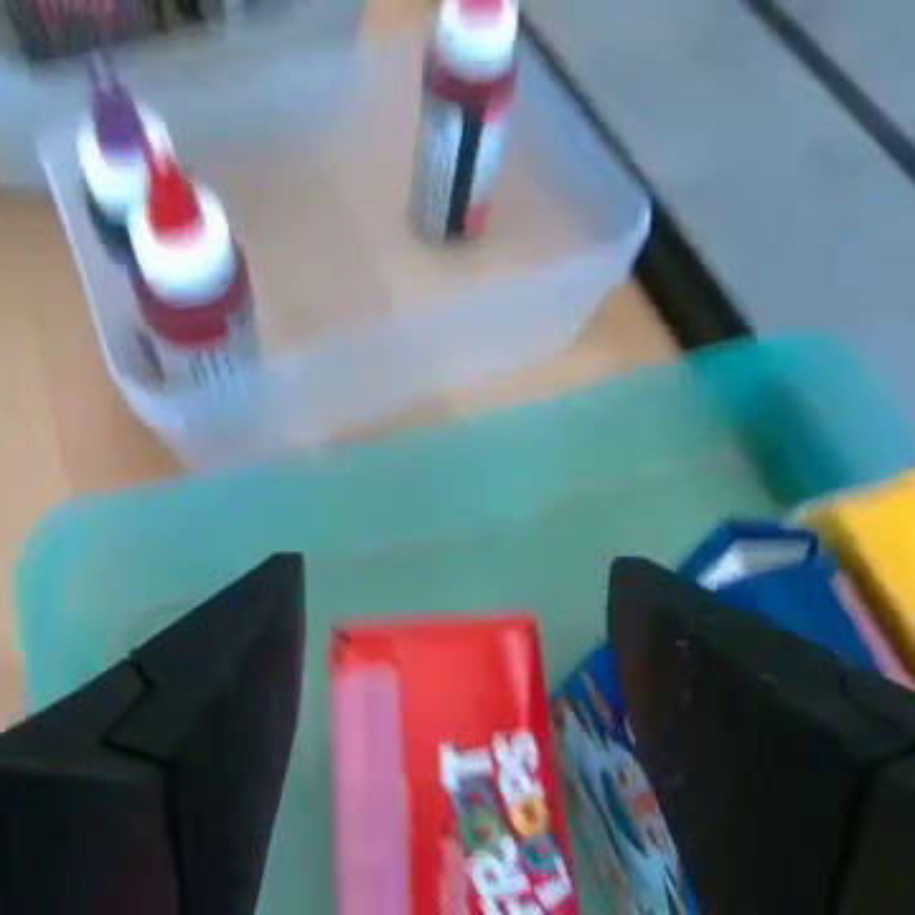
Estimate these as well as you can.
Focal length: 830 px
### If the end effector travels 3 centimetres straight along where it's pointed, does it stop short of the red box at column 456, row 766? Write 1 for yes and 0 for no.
0

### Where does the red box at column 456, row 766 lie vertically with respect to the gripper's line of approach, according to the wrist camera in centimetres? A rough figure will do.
Move 4 centimetres down.

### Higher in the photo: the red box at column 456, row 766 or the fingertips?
The fingertips are higher in the photo.

